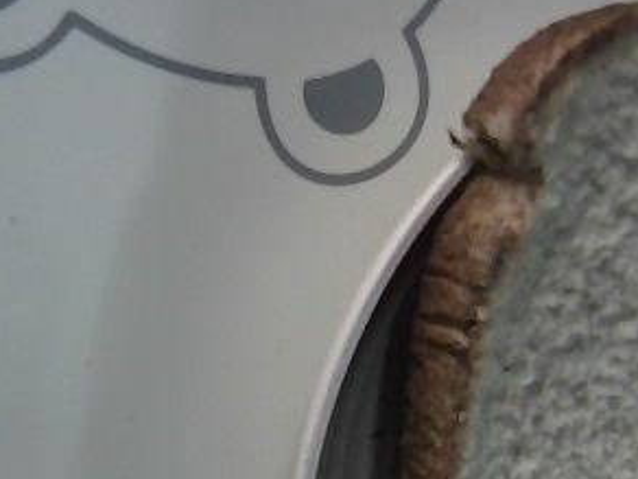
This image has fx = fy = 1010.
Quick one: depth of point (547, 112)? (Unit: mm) 168 millimetres
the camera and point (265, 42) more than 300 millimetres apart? No
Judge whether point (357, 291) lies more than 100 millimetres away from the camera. Yes
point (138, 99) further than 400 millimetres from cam No
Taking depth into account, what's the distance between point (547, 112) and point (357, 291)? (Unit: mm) 55 millimetres
